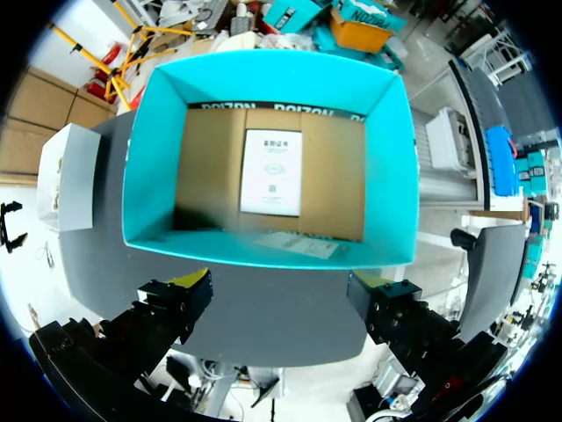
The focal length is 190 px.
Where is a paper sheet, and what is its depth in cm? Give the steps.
Position in the image: (273, 171)
Edge pixels: (269, 214), (274, 130)
Apparent span = sqrt((274 - 269)**2 + (214 - 130)**2) = 84 px
Actual span ~ 16.4 cm
Depth = focal length * actual span / apparent span = 190 * 16.4 / 84 = 37.1 cm
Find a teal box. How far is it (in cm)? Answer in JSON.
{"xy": [145, 176], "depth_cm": 23.4}
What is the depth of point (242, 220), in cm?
34.6
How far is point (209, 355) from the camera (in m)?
0.35
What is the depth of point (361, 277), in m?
0.09
